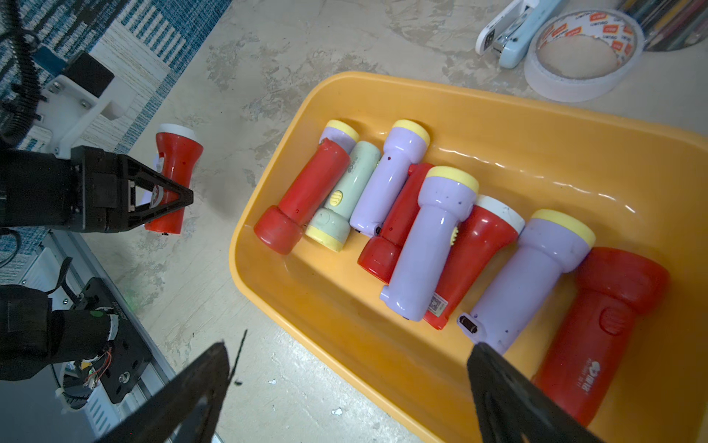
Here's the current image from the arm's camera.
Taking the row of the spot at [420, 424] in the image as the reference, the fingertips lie above it.
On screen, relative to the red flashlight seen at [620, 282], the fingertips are lower.
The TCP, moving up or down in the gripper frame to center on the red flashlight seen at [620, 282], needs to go 1.1 in down.
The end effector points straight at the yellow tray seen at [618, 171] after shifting 8.7 in to the right and 1.2 in up.
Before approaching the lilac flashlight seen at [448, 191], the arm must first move 3.2 in to the right and 0.6 in up.
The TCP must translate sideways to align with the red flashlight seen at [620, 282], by 7.6 in to the right.
